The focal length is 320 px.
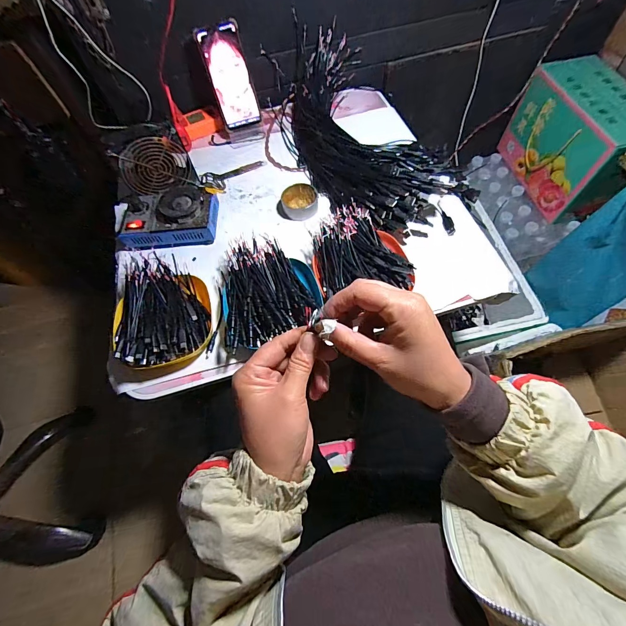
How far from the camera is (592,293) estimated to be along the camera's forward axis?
0.687 meters

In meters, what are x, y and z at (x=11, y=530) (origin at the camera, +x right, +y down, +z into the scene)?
(-0.708, 0.510, 0.768)

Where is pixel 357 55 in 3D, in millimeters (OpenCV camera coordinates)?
(94, -546, 684)

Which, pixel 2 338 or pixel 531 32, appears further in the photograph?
pixel 2 338

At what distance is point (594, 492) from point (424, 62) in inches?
33.47

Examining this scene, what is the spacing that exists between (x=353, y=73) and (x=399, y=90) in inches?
5.01

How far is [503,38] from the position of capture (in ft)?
2.350

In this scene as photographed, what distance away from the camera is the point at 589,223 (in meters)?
0.649

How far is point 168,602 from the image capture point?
24.5 centimetres

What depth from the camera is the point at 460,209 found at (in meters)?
0.551

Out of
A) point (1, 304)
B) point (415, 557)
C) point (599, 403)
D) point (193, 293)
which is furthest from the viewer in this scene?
point (1, 304)

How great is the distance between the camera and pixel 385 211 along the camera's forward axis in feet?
1.673

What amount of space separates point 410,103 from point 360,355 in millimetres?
791

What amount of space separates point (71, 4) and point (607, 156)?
3.426ft

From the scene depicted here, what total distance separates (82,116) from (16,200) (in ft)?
1.030

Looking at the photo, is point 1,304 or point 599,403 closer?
point 599,403

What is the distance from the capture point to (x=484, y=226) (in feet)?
2.888

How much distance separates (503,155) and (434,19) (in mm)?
468

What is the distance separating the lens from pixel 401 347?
24.7cm

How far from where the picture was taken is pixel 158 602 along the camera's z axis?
0.250 m

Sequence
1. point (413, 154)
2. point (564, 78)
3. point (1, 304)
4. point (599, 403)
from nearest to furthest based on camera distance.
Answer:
point (413, 154), point (599, 403), point (564, 78), point (1, 304)

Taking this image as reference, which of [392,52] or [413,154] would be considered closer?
[413,154]

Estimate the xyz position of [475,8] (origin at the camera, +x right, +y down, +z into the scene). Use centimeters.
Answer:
(33.1, -62.1, 65.4)
